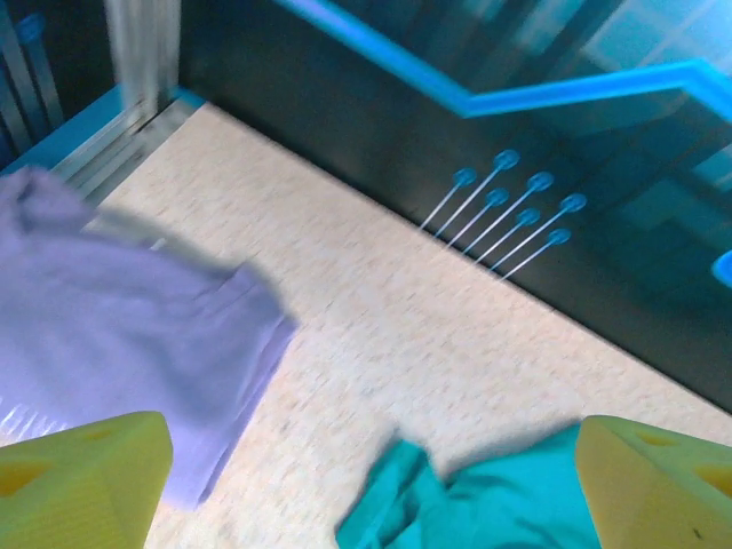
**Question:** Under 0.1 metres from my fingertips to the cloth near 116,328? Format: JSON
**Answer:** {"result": false}

